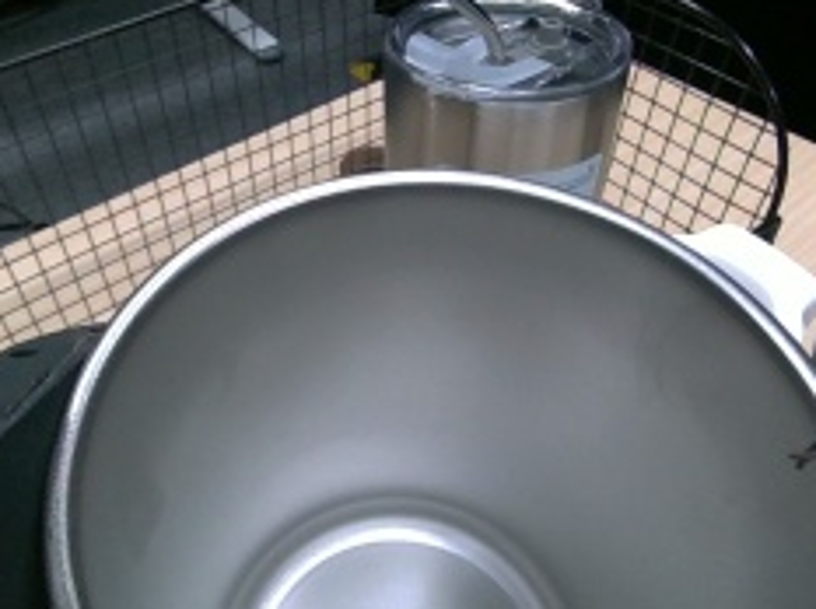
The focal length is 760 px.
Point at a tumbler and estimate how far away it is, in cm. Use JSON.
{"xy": [502, 89], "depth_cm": 24.0}
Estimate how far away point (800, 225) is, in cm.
46.5
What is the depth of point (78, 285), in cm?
43.1
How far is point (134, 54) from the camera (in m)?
1.84
